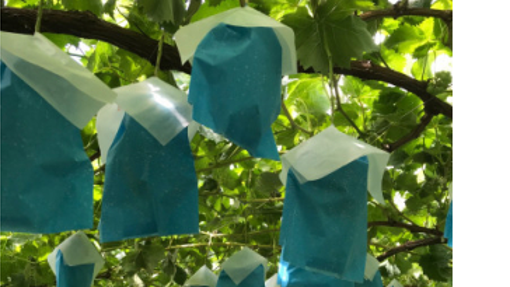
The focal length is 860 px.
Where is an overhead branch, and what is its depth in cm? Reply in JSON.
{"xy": [173, 58], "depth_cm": 190.3}
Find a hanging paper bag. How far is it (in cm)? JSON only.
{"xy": [45, 136], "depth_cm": 129.9}
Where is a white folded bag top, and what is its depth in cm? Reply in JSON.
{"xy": [238, 20], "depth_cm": 140.3}
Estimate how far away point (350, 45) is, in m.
1.777
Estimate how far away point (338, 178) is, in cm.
164.3
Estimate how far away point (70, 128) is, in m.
1.315
